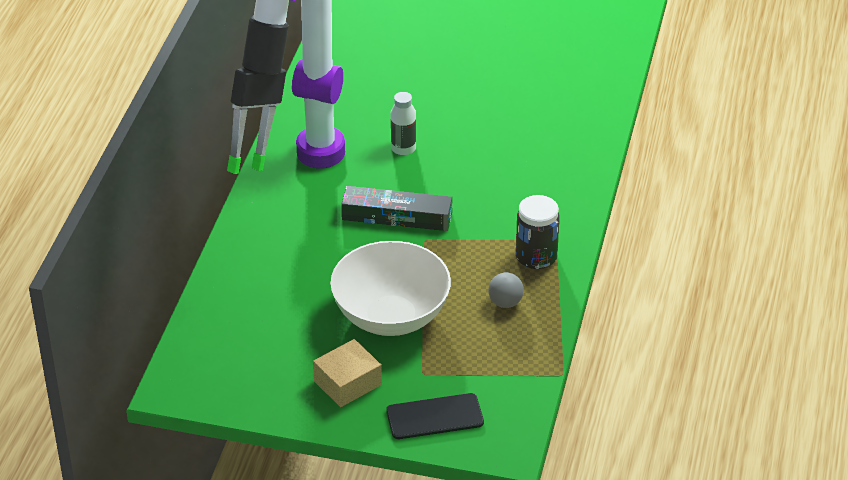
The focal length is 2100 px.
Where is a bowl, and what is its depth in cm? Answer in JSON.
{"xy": [390, 287], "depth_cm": 340.6}
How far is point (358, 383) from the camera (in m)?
3.216
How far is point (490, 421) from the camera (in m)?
3.200
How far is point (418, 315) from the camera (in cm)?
336.2
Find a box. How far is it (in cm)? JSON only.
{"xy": [396, 208], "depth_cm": 350.6}
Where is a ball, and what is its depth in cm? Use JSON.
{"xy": [506, 290], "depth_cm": 334.3}
